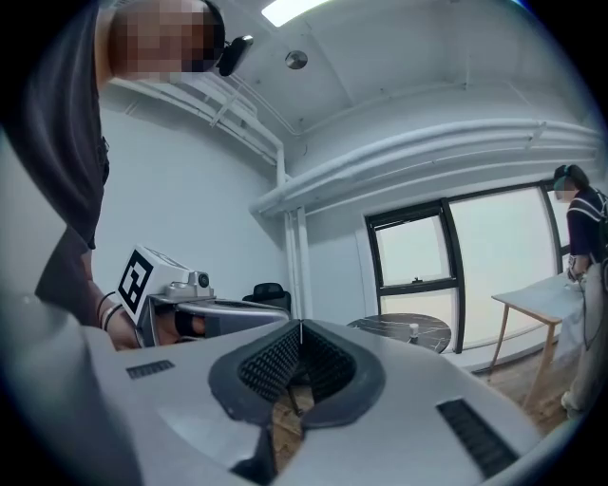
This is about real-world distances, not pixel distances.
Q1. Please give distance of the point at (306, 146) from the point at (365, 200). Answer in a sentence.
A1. I get 111 centimetres.

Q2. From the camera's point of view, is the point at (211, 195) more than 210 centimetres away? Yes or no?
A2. No

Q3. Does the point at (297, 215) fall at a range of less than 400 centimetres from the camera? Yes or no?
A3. Yes

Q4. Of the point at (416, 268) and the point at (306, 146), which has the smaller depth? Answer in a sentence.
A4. That's the point at (416, 268).

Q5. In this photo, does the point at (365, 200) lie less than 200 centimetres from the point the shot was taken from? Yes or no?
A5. Yes

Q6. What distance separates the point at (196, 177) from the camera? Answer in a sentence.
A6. The point at (196, 177) sits about 110 centimetres away.

